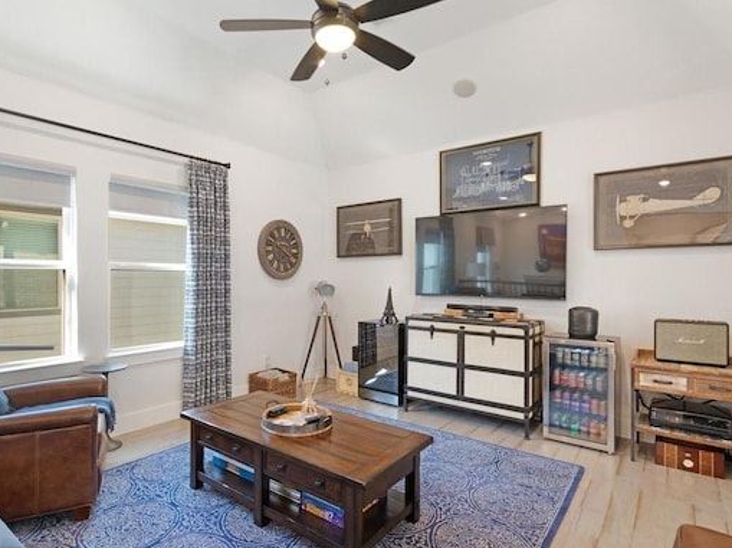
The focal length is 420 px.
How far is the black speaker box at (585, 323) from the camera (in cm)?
338.5
